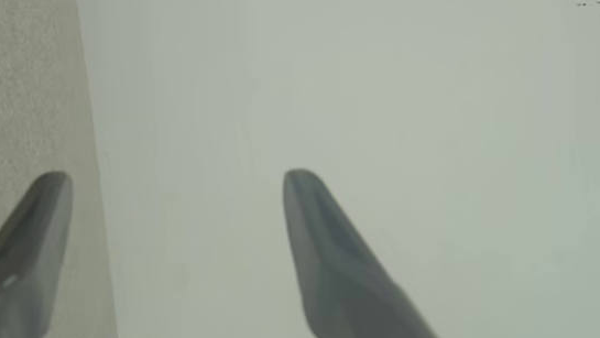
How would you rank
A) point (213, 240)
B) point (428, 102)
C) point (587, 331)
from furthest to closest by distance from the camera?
1. point (587, 331)
2. point (213, 240)
3. point (428, 102)

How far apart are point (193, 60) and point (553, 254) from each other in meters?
0.56

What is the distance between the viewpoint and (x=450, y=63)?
64.4 centimetres

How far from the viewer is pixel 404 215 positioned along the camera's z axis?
0.77 metres

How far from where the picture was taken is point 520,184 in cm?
74.5

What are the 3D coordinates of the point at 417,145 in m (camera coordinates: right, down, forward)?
(0.142, -0.030, 0.704)

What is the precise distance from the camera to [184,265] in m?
0.81

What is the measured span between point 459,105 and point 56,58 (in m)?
0.50

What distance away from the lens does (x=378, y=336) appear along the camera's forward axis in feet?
0.24

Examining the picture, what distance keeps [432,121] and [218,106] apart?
0.26 m

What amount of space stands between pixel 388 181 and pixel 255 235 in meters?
0.20

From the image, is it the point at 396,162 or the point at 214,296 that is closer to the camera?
the point at 396,162

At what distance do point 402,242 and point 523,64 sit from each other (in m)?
0.28

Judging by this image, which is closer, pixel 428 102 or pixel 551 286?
pixel 428 102

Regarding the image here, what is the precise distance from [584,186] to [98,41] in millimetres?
630

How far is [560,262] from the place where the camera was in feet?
2.71

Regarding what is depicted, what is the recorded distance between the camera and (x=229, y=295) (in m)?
0.85

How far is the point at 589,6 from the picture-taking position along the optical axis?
0.62 m

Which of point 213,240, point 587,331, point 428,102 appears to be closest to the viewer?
point 428,102

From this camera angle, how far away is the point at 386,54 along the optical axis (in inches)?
24.87

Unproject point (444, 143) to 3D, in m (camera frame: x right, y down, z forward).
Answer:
(0.173, -0.032, 0.704)

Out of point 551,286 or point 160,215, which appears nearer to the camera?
point 160,215

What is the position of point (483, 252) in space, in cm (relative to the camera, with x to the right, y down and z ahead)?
(25.0, 11.5, 81.0)
